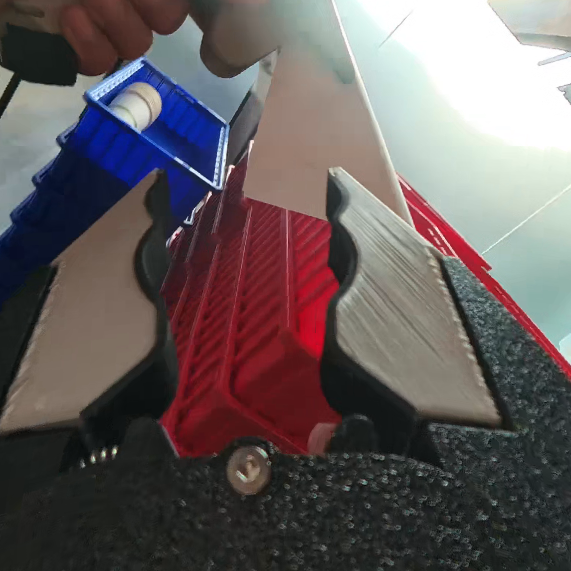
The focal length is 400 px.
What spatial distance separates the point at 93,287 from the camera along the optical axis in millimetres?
83

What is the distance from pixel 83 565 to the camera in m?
0.048

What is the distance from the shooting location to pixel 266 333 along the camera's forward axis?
40.1 centimetres

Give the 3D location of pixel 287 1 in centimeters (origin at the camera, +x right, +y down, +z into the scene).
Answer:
(0.1, -12.4, 15.5)

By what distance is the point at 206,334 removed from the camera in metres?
0.537

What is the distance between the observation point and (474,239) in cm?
173.8

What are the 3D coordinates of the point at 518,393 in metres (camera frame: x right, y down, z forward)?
(0.037, 0.016, 0.073)

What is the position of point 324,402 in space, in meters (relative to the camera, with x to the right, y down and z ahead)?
(0.033, 0.101, 0.397)

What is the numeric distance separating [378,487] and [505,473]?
0.020 m

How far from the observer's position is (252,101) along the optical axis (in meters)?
1.098

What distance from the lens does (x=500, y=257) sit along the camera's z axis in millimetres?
1797

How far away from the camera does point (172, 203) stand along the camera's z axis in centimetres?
70.4

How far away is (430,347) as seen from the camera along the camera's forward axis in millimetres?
79

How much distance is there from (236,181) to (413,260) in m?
0.820
